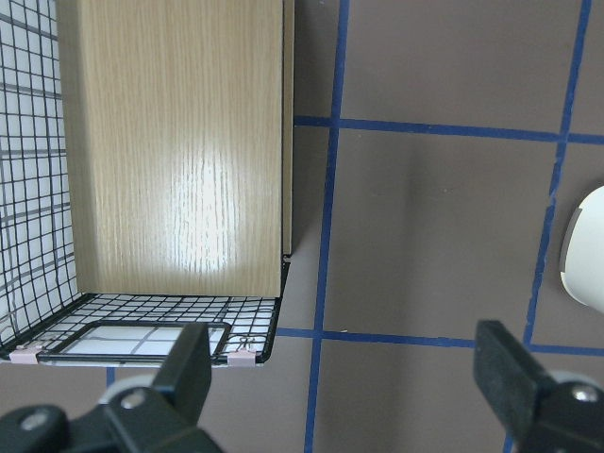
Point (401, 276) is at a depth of 488 millimeters.
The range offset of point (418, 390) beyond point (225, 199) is 69 millimeters.
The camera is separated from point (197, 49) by 412 millimeters.
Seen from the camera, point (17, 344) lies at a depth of 340 millimeters.
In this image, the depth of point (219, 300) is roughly 451 millimeters.
